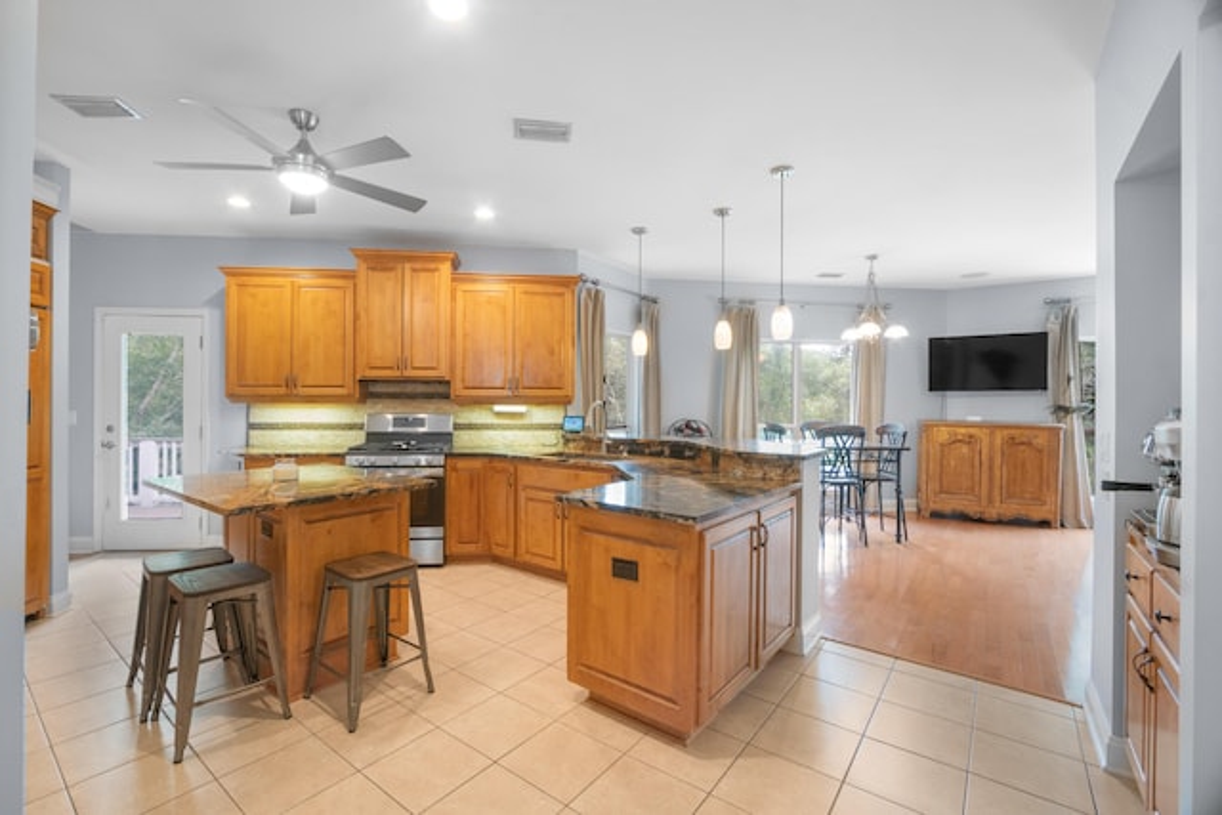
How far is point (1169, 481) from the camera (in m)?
1.563
